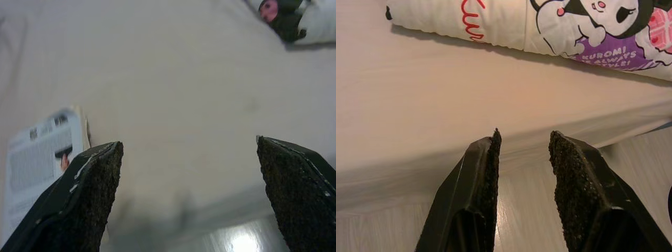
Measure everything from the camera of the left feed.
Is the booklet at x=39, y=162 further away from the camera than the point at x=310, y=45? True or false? false
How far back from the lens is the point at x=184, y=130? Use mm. 325 mm
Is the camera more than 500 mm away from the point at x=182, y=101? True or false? false
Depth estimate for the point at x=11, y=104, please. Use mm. 379 mm
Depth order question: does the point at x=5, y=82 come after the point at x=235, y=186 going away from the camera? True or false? true
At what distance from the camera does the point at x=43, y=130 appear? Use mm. 319 mm
